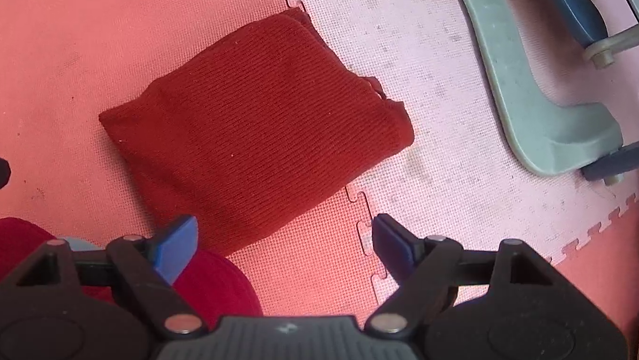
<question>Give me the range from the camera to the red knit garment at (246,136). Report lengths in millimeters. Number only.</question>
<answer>421</answer>
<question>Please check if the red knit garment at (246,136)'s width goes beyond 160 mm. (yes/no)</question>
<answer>Yes.</answer>
